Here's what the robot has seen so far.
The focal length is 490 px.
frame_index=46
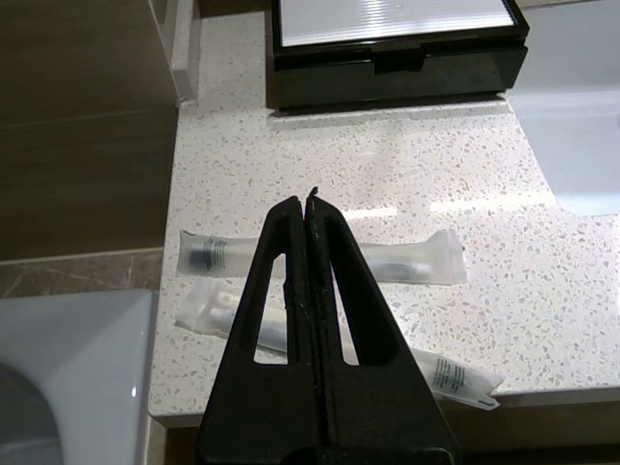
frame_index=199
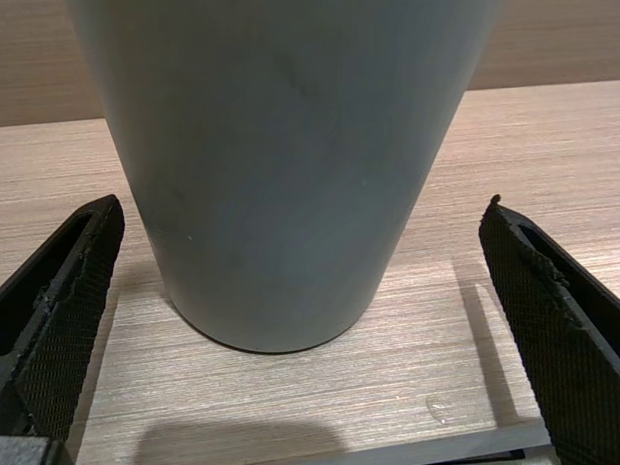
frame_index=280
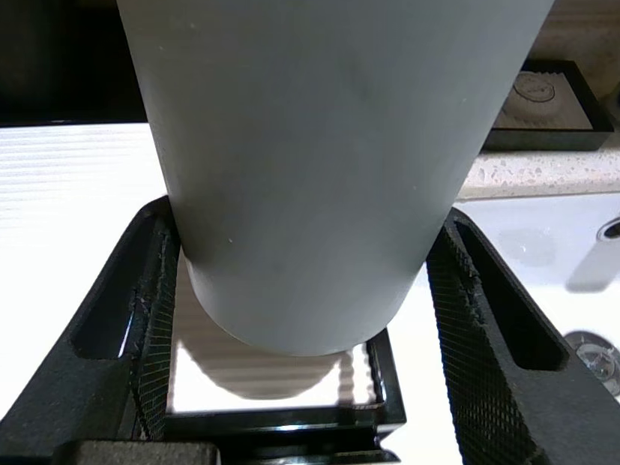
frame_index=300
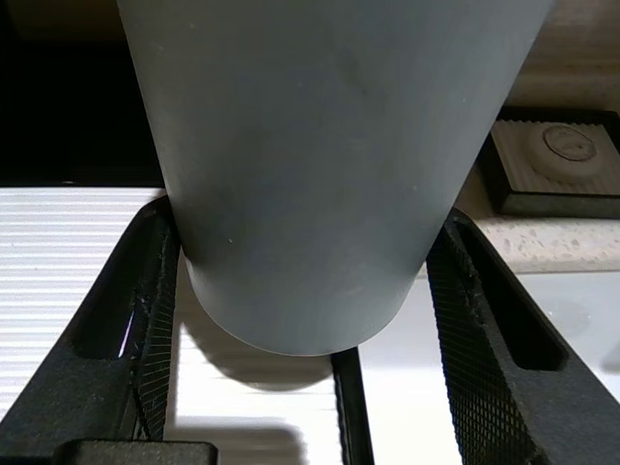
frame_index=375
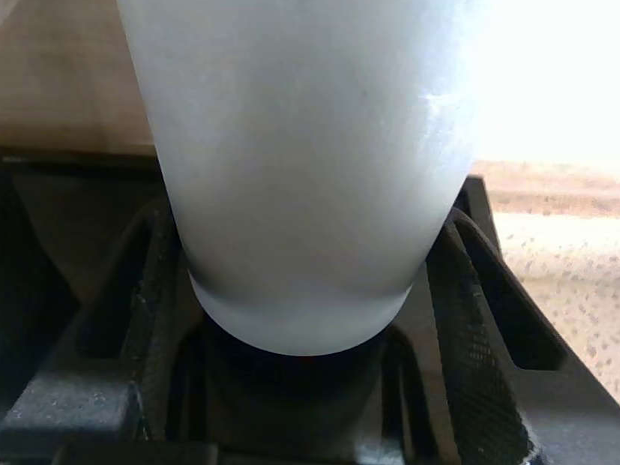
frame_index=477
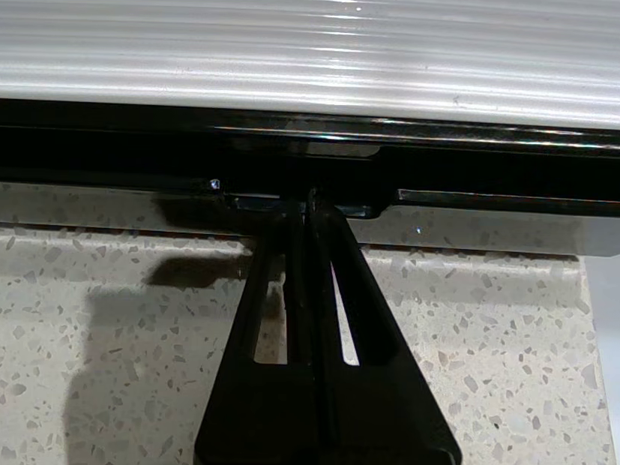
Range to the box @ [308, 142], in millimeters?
119

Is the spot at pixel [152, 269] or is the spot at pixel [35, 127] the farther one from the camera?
spot at pixel [152, 269]

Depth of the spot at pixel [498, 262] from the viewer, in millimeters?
190

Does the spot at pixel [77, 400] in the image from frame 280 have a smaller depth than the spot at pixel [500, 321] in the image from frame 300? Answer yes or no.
yes

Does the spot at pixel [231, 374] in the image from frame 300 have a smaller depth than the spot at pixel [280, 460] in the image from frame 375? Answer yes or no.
no

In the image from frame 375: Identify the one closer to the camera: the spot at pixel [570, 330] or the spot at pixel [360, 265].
spot at pixel [360, 265]

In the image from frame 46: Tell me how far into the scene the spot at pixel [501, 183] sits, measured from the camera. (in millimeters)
420

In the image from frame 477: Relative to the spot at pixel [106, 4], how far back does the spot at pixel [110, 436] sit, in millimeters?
30

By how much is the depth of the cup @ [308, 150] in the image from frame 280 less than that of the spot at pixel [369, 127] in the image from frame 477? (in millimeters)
50

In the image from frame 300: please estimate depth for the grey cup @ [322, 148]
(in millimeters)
70

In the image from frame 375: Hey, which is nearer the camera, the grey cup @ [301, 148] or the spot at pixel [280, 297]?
grey cup @ [301, 148]

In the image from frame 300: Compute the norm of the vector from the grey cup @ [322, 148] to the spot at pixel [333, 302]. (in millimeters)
40

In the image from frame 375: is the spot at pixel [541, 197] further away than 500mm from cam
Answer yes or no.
no

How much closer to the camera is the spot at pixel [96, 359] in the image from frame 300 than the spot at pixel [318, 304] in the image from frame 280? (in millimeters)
24

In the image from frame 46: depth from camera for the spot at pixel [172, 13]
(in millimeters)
488

